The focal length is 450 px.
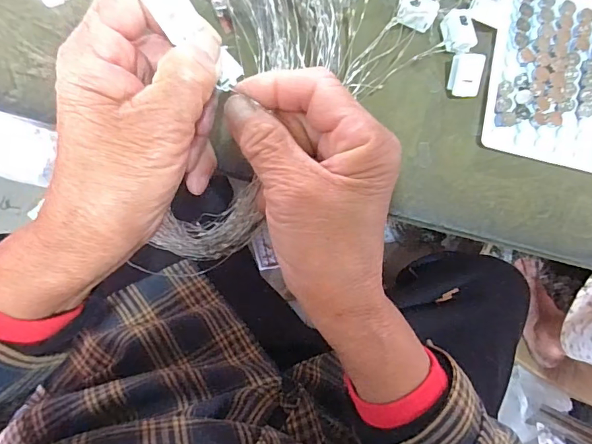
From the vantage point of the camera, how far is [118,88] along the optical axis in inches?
7.84

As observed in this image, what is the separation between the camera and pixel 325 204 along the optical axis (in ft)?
0.657

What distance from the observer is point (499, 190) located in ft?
0.998

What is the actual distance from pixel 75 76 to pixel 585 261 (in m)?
0.324

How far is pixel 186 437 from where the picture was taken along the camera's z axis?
25.8cm

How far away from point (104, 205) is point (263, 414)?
17.8 cm

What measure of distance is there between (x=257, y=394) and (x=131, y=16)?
0.793ft

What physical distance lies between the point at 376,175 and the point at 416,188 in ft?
0.361

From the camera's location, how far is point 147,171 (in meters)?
0.200

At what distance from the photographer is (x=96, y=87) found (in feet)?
0.639

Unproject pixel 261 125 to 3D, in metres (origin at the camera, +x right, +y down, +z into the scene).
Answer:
(-0.016, -0.045, 0.213)

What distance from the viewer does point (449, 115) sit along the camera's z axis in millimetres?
311

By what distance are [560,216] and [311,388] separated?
8.74 inches

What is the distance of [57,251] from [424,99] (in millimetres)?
241

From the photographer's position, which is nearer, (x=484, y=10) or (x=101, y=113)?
(x=101, y=113)

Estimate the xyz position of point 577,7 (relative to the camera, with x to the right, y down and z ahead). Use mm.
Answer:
(207, -157, 323)

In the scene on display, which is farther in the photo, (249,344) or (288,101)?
(249,344)

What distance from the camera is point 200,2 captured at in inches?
12.14

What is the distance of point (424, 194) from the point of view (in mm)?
302

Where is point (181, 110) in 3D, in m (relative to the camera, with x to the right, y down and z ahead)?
(-0.049, -0.048, 0.201)

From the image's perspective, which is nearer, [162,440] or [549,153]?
[162,440]

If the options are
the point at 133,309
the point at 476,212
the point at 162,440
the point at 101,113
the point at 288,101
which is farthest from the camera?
the point at 133,309

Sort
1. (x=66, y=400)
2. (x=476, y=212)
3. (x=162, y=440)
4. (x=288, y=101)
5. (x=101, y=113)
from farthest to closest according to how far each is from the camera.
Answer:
(x=66, y=400) > (x=476, y=212) > (x=162, y=440) > (x=288, y=101) > (x=101, y=113)
